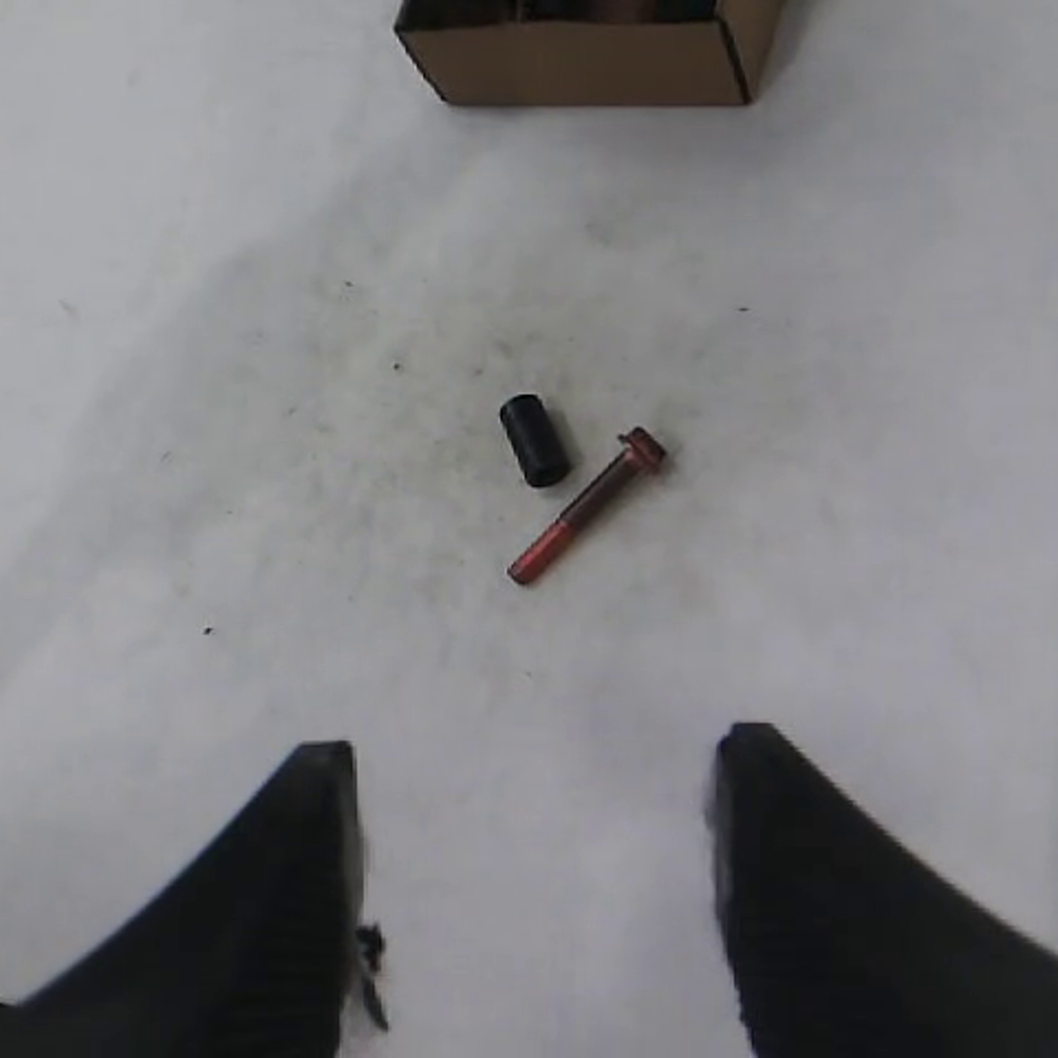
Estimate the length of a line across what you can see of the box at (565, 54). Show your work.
Actual span ~ 15.7 cm
Edges: (406, 54), (770, 54)
Apparent span = 770 - 406 = 364 px
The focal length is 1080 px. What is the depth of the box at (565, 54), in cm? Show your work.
Distance = focal length * actual span / apparent span = 1080 * 15.7 / 364 = 46.6 cm
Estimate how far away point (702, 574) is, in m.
0.385
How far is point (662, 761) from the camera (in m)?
0.368
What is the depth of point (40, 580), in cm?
50.5
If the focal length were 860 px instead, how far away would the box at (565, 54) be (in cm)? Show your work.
Distance = focal length * actual span / apparent span = 860 * 15.7 / 364 = 37.1 cm
